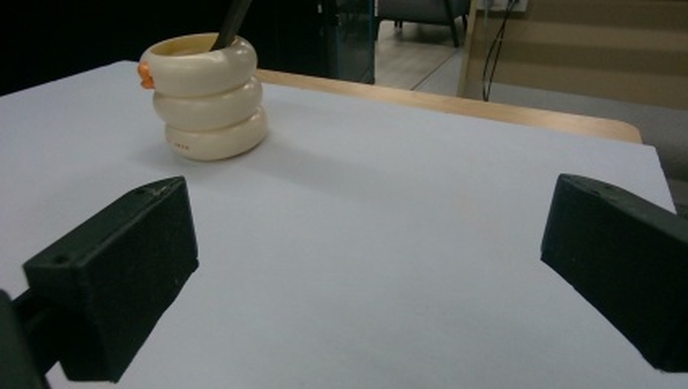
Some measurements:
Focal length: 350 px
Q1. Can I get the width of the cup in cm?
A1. 9.4

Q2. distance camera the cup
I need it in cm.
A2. 29.8

